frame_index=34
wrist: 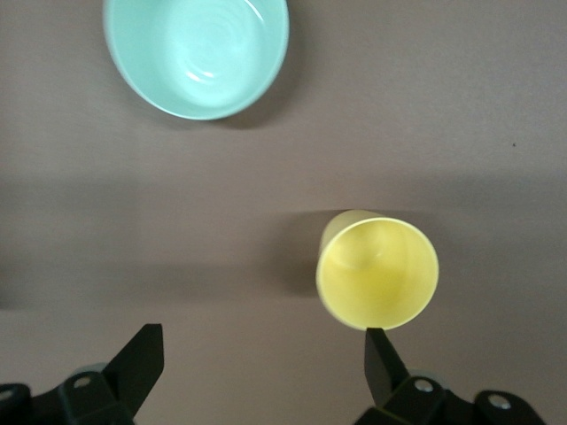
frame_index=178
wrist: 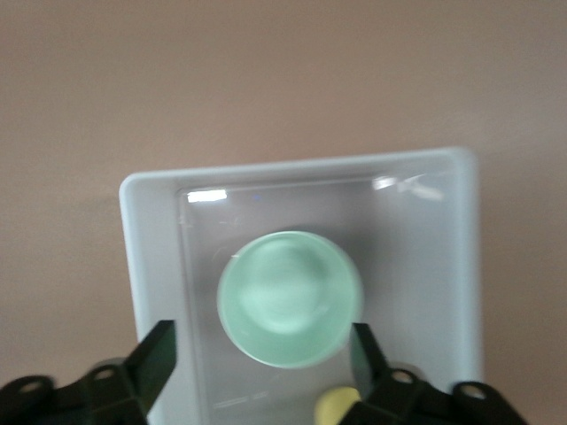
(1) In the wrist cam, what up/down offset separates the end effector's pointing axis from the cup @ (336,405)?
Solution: 14.0 cm down.
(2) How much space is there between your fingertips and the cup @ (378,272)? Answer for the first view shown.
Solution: About 14.7 cm.
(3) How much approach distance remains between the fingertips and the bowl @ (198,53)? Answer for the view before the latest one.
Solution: About 11.8 cm.
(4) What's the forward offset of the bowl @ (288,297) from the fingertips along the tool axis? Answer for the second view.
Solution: About 18.2 cm.
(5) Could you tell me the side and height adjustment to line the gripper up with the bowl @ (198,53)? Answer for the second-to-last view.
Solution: 5.9 cm to the left, 17.9 cm up.
